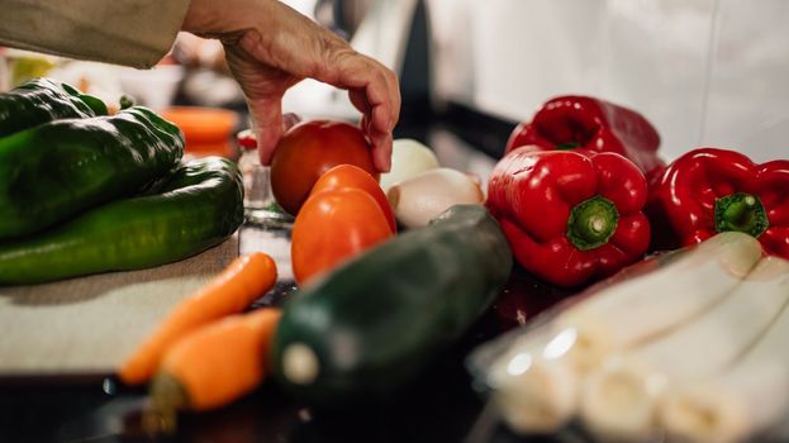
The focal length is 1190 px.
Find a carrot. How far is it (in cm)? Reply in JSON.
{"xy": [203, 311], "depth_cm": 58.2}
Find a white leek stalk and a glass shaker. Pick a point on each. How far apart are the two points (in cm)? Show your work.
White leek stalk: pixel (612, 329), depth ≈ 53.0 cm
Glass shaker: pixel (257, 185), depth ≈ 88.5 cm
Gap across the image ≈ 21.3 cm
Depth gap = 88.5 - 53.0 = 35.5 cm
Distance = √(gap across the image² + depth gap²) = √(21.3² + 35.5²) = 41.4 cm
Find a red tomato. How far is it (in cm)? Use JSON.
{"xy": [315, 158], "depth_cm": 79.8}
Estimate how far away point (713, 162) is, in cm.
74.8
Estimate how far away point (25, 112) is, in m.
0.70
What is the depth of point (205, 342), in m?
0.53
